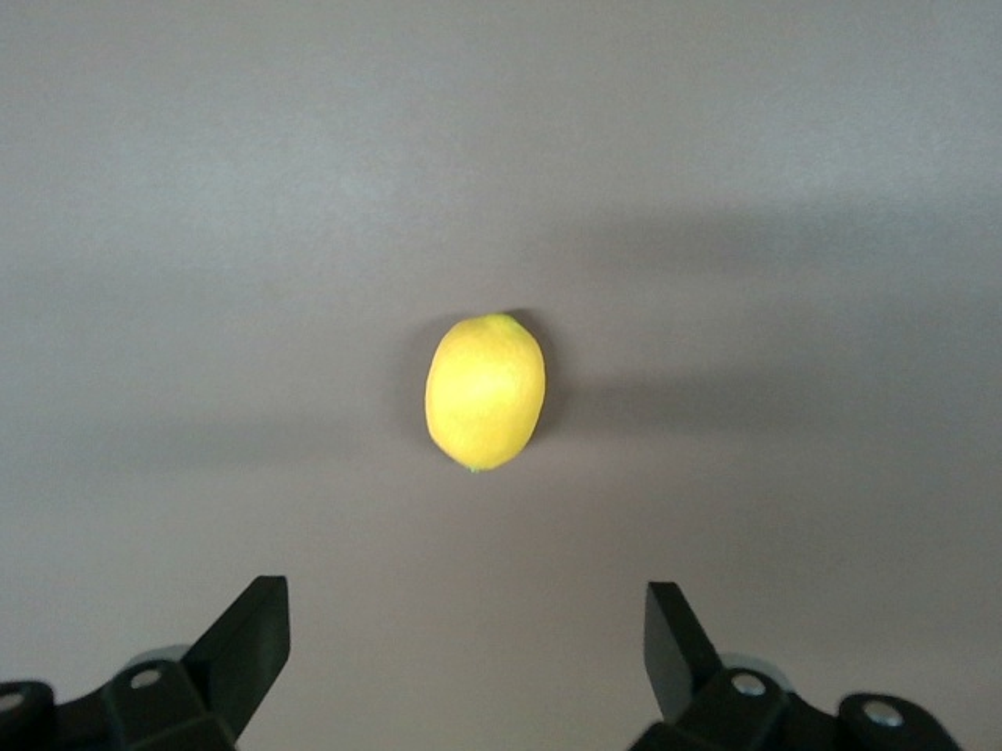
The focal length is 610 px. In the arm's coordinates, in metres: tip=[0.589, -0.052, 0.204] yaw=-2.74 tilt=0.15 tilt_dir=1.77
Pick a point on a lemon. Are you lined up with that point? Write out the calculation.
Lemon: pixel (486, 387)
Going straight down, the gripper lands at: (494, 436)
Gap right in the picture ≈ -0.003 m
Gap up in the picture ≈ 0.027 m
Picture right, in the arm's axes = (cos(yaw), sin(yaw)) = (cos(-2.74), sin(-2.74)) = (-0.920, -0.391)
Picture up, in the arm's axes = (-sin(yaw), cos(yaw)) = (0.391, -0.920)
Move = gap right × picture right + gap up × picture up = -0.003 × (-0.920, -0.391) + 0.027 × (0.391, -0.920) = (0.013, -0.024) m
New position = tip + move = (0.589, -0.052) + (0.013, -0.024) = (0.602, -0.076) m
Length of the move = √(0.013² + (-0.024)²) = 0.027 m
Lined up (within 0.02 m)? 0.027 ≥ 0.02, so no
